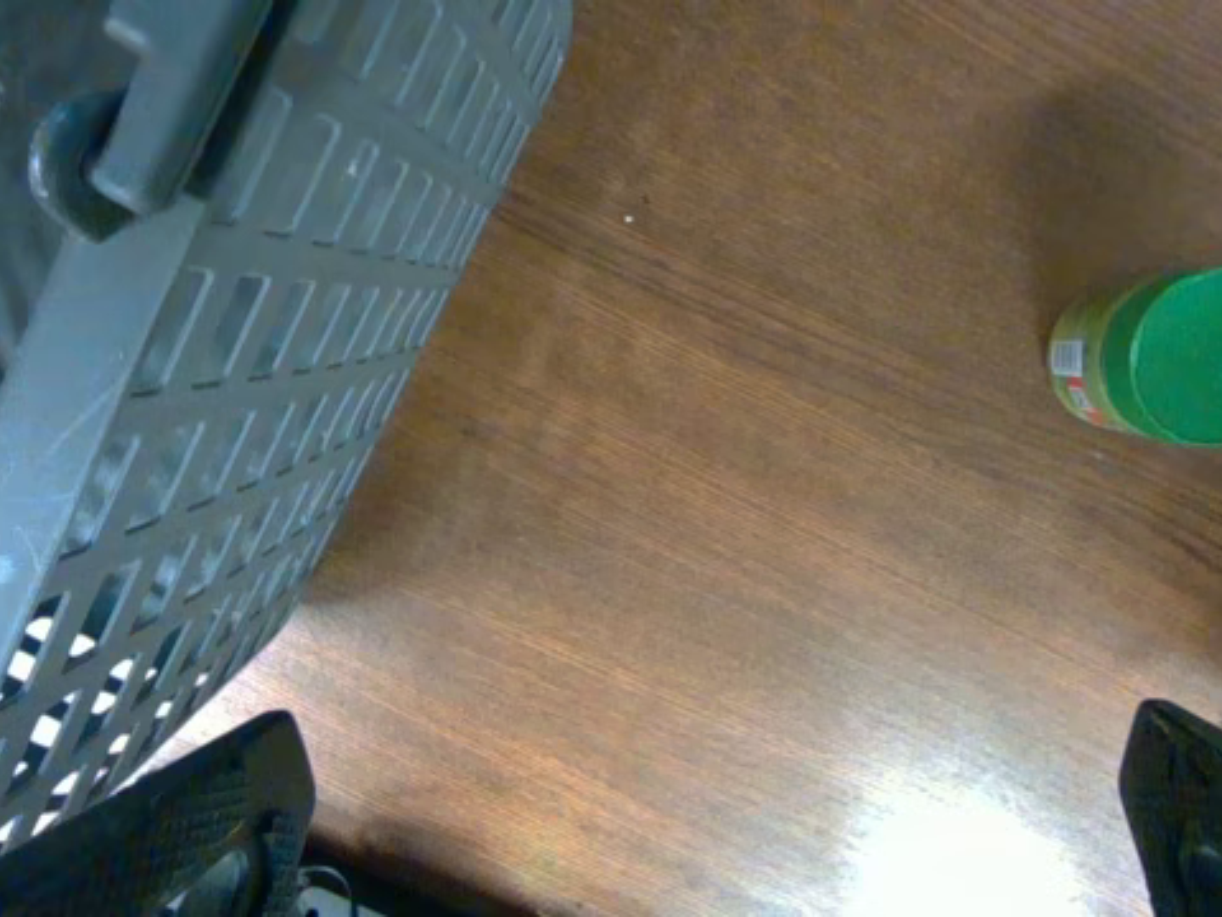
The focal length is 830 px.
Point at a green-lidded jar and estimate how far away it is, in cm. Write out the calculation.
Location: (1174, 355)
Endpoints: (1177, 276), (1177, 441)
Span in pixels = 441 − 276 = 165 px
Physical span ≈ 6.1 cm
Depth = focal length × physical span / span in pixels = 830 × 6.1 / 165 = 30.7 cm
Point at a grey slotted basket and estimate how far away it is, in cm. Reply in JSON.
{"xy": [230, 327], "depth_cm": 18.2}
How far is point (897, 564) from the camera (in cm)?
40.0
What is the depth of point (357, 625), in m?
0.409
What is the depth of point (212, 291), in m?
0.168
